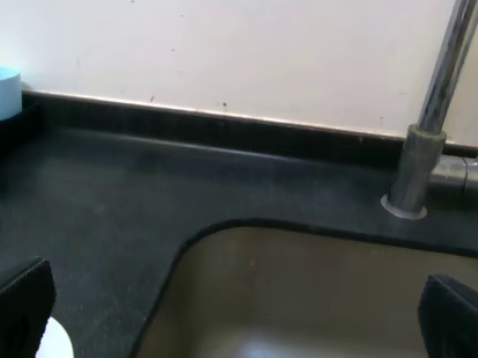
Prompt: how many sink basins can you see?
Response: There's one sink basin in view.

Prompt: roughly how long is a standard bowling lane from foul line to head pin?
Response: It's 60 feet, or about 18.3 metres.

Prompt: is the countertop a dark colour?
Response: Yes, the countertop is dark, close to black.

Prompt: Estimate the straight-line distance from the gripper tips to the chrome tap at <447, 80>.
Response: Around 0.324 m.

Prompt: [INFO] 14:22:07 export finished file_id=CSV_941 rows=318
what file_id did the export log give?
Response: The file_id was CSV_941.

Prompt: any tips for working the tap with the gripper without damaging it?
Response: Push its handle gently and slowly, and don't pull on the upright pipe.

